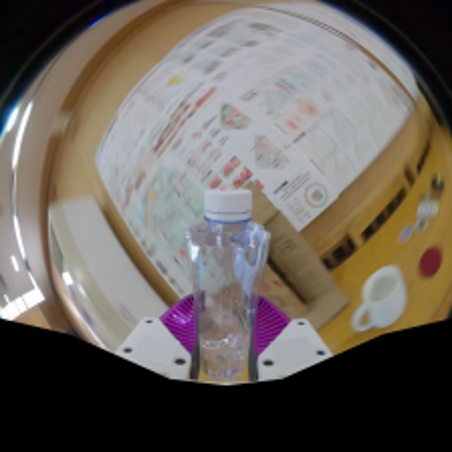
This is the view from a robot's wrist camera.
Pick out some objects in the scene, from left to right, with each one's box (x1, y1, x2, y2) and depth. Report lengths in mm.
large printed paper poster: [97, 8, 412, 297]; 507 mm
brown cardboard box: [246, 184, 347, 329]; 466 mm

